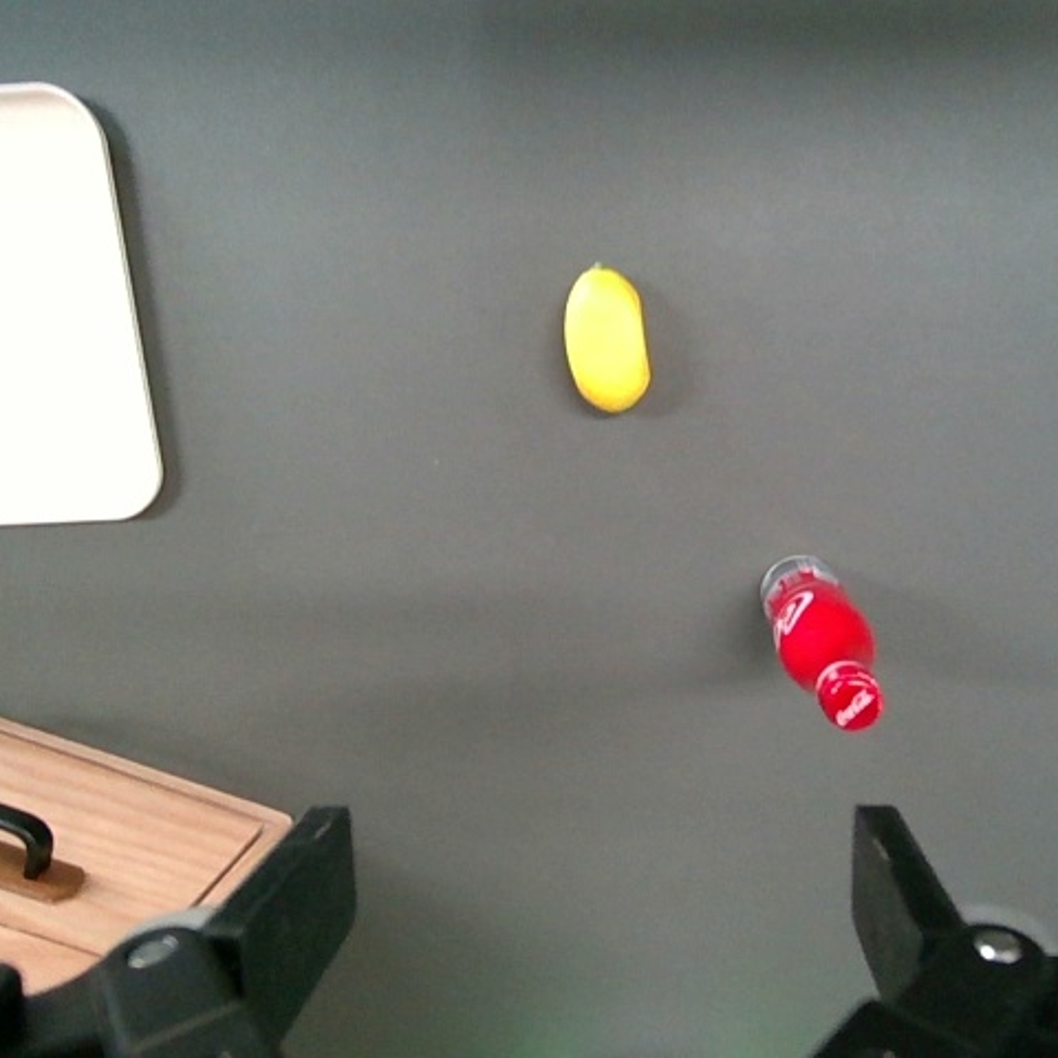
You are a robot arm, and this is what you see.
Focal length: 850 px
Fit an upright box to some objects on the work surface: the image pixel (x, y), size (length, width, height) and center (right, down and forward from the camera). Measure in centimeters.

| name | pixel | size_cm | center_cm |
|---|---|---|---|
| red soda bottle | [823, 640] | [4.7, 3.4, 19.1] | [15.7, 5.4, 45.5] |

